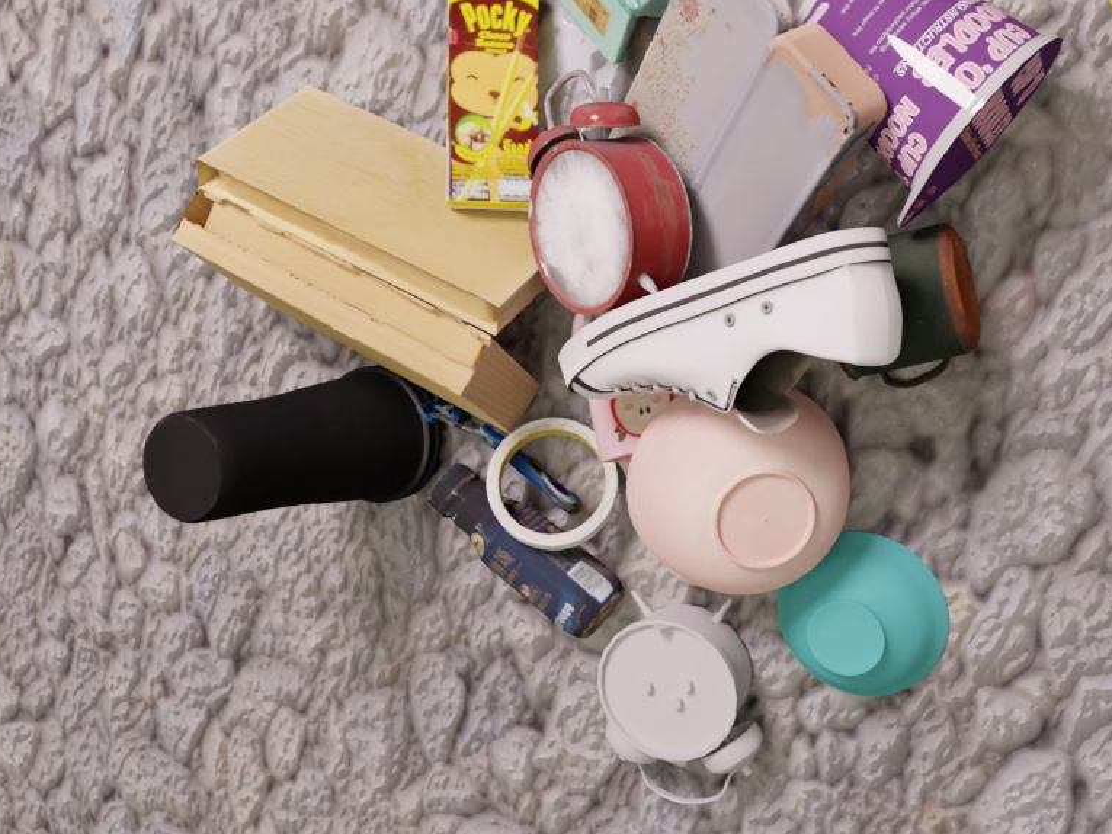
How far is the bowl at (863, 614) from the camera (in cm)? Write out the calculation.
Edges: (777, 614), (948, 614)
Physical span parallel to the image plane ≈ 11.7 cm
Span in pixels = 948 − 777 = 171 px
Focal length ≈ 1330 px
Distance from the camera = focal length × physical span / span in pixels = 1330 × 11.7 / 171 = 91.0 cm
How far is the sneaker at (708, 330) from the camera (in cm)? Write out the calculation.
Edges: (564, 381), (898, 286)
Physical span parallel to the image plane ≈ 20.9 cm
Span in pixels = √((898 − 564)² + (381 − 286)²) = 347 px
Distance from the camera = focal length × physical span / span in pixels = 1330 × 20.9 / 347 = 80.1 cm
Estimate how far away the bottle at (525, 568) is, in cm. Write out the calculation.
Edges: (440, 478), (607, 618)
Physical span parallel to the image plane ≈ 16.1 cm
Span in pixels = √((607 − 440)² + (618 − 478)²) = 218 px
Distance from the camera = focal length × physical span / span in pixels = 1330 × 16.1 / 218 = 98.2 cm
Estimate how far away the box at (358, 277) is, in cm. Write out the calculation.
Edges: (193, 194), (537, 383)
Physical span parallel to the image plane ≈ 27.6 cm
Span in pixels = √((537 − 193)² + (383 − 194)²) = 393 px
Distance from the camera = focal length × physical span / span in pixels = 1330 × 27.6 / 393 = 93.4 cm
